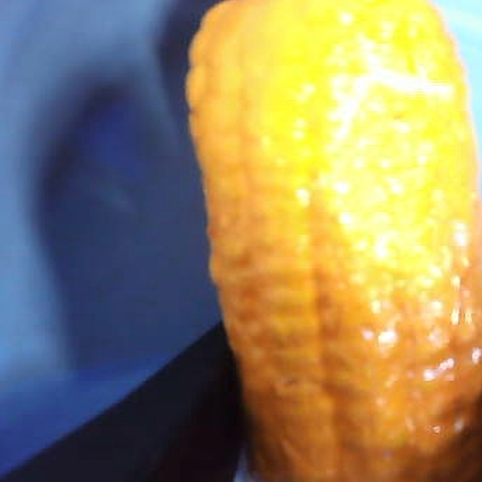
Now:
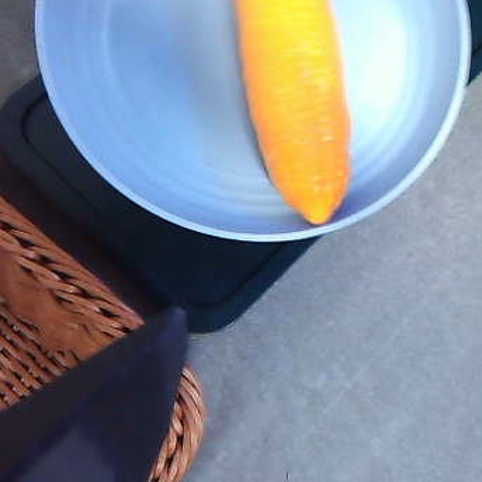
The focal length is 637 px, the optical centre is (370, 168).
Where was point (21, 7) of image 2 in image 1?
out of view
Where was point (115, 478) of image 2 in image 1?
on the gripper
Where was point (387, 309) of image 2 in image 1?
hidden
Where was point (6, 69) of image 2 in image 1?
out of view
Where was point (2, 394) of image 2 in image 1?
out of view
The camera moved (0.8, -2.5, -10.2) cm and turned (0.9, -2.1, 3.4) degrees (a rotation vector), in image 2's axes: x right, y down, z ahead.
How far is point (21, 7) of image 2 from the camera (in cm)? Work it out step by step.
Same point in image 1: out of view, so can't triangulate
Estimated depth ≈ 34.7 cm
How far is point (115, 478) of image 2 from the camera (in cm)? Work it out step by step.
Same point in image 1: it moves with the camera, so can't triangulate
Estimated depth ≈ 9.6 cm
